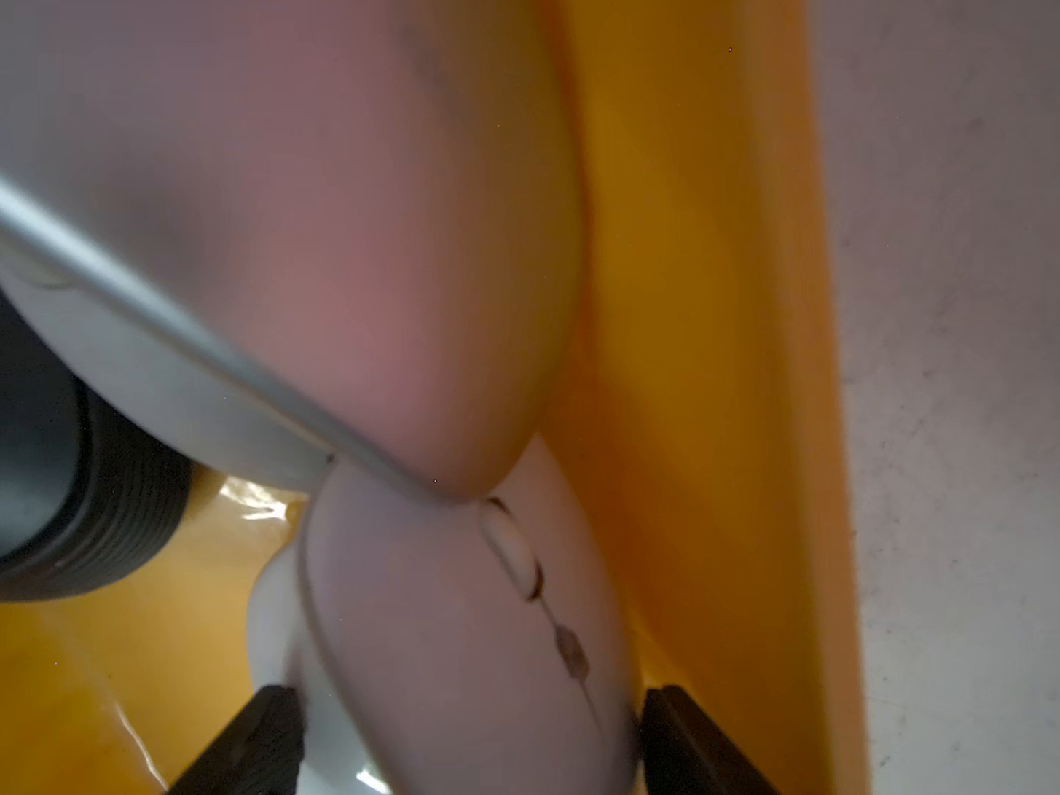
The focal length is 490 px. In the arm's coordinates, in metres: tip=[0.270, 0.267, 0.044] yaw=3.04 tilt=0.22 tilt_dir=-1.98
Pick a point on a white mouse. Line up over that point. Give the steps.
White mouse: pixel (511, 684)
Going straight down, the gripper lands at: (483, 715)
Gap right in the picture ≈ 0.003 m
Gap up in the picture ≈ 0.021 m
Picture right, in the arm's axes = (cos(yaw), sin(yaw)) = (cos(3.04), sin(3.04)) = (-0.995, 0.101)
Picture up, in the arm's axes = (-sin(yaw), cos(yaw)) = (-0.101, -0.995)
Move = gap right * picture right + gap up * picture up = 0.003 * (-0.995, 0.101) + 0.021 * (-0.101, -0.995) = (-0.005, -0.021) m
Goal = tip + move = (0.270, 0.267) + (-0.005, -0.021) = (0.265, 0.246) m
Distance to move = sqrt((-0.005)^2 + (-0.021)^2) = 0.022 m
Lined up before the move (within 0.02 m)? 0.022 >= 0.02, so no
